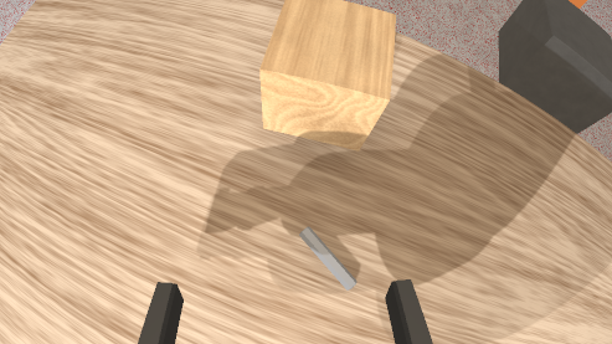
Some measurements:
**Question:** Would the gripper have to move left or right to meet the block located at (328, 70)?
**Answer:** right

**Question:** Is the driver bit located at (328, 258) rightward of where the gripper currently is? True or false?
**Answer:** True.

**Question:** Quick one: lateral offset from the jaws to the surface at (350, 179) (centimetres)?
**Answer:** 3.5 to the right

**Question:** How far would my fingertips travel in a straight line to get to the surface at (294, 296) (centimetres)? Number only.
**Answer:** 2.7

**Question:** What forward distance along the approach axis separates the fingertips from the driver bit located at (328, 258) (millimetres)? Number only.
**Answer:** 24

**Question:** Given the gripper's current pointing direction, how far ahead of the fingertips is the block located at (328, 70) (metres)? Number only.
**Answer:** 0.053

